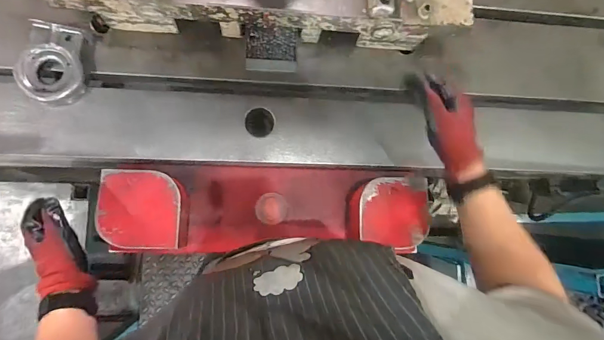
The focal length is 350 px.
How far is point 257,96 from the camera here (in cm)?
58.8

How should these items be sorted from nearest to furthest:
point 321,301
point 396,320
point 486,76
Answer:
point 396,320 → point 321,301 → point 486,76

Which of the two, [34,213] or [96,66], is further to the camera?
[96,66]

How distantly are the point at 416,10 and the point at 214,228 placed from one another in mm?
504

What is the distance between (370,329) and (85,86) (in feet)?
1.867

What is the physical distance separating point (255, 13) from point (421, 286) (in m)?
0.445

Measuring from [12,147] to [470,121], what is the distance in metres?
0.674

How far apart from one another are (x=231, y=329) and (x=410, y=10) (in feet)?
1.723

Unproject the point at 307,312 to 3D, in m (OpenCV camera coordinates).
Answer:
(0.004, 0.112, 0.273)

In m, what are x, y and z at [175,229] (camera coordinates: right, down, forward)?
(-0.196, 0.092, 0.534)

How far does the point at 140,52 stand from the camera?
1.932ft

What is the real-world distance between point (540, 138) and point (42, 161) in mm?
907

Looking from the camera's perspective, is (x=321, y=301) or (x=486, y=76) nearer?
(x=321, y=301)

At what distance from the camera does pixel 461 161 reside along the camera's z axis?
0.463 m

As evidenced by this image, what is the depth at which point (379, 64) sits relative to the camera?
2.031ft

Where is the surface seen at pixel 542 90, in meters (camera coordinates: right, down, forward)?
(0.474, -0.156, 0.684)

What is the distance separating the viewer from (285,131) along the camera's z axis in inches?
24.06

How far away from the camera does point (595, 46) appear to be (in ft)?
2.286

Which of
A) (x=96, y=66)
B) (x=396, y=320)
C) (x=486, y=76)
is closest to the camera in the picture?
(x=396, y=320)

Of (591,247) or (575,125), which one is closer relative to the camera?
(575,125)

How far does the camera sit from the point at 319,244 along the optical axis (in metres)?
0.350

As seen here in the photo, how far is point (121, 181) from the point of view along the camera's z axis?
53.2 centimetres

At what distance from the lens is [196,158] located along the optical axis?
60.2 centimetres
